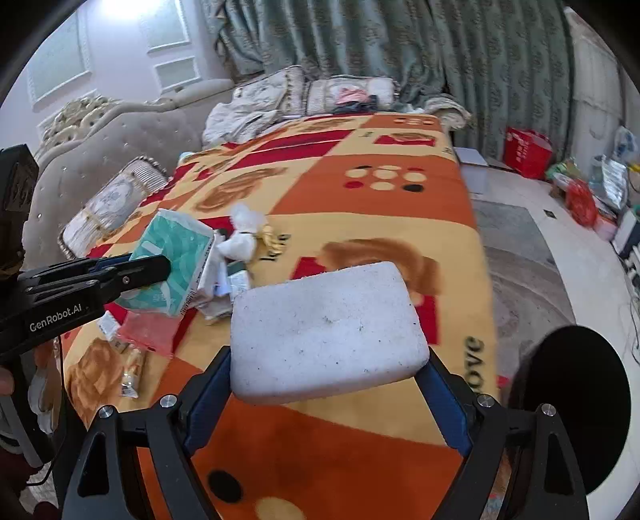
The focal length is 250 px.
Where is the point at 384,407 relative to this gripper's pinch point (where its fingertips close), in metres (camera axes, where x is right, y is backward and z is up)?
(0.046, -0.039, -0.058)

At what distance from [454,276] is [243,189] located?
0.447 meters

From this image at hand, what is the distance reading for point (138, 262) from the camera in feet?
0.424

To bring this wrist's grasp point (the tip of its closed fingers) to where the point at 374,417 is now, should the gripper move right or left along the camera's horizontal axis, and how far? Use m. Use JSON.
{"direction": "right", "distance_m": 0.038}

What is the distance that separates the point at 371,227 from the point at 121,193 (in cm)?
116.4

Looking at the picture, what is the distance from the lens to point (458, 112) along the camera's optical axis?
0.850 metres

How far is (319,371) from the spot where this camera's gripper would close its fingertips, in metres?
0.035

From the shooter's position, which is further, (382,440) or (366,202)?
(366,202)

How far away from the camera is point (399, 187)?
37.3 centimetres

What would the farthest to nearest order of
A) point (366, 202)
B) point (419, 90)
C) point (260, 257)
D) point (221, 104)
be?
point (221, 104) > point (419, 90) > point (366, 202) > point (260, 257)

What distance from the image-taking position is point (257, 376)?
0.096m

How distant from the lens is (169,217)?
0.156 metres

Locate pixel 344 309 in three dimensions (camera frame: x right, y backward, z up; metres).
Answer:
(0.010, -0.109, -0.011)

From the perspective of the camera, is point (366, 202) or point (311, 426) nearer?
point (311, 426)

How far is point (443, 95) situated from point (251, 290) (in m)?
1.848

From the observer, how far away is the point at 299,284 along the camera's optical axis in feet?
0.394

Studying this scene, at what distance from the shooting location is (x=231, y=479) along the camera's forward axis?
14.1 cm

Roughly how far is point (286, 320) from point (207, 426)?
0.058 metres

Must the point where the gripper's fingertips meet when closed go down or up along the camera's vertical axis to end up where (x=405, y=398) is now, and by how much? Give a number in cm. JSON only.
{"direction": "down", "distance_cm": 5.1}

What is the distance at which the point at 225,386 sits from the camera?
0.093 m

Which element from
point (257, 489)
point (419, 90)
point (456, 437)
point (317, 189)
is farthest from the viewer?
point (419, 90)

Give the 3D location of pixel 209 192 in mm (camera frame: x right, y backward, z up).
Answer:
(-278, -534, 227)

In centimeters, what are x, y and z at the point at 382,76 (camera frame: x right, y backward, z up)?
(41.4, -121.1, 142.7)

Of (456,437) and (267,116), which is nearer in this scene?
(456,437)

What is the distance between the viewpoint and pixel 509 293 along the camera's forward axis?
0.729m

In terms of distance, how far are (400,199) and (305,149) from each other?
397 millimetres

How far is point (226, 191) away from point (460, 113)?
113.8 cm
